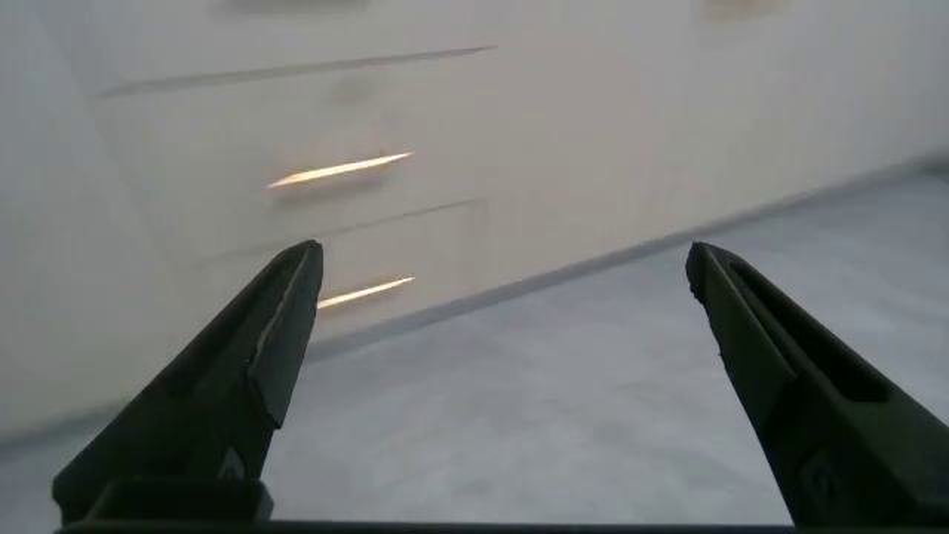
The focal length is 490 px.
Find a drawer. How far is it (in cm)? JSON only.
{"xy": [137, 42], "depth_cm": 44.2}
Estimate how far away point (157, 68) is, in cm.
46.4
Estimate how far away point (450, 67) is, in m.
0.607
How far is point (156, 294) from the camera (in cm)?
61.7
